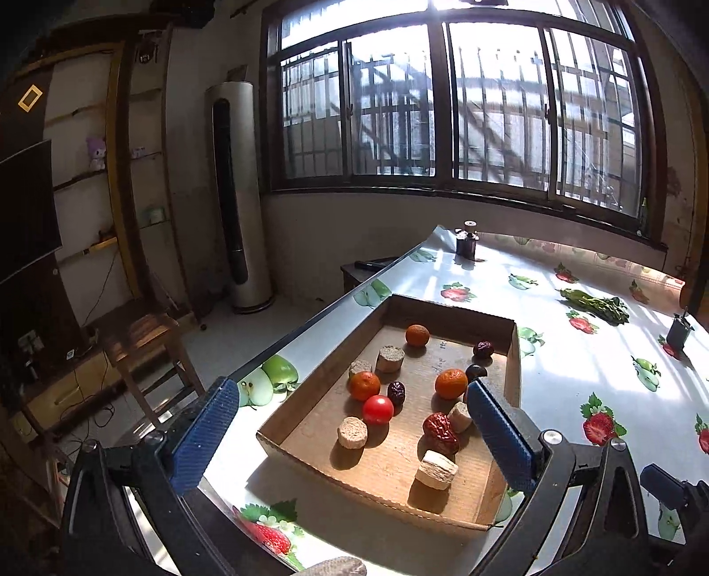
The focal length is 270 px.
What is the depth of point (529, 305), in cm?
44.4
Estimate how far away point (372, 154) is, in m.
1.54
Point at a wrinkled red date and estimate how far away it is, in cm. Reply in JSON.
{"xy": [437, 426], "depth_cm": 21.3}
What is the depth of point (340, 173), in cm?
170.0
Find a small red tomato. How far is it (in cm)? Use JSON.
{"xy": [377, 410], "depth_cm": 23.6}
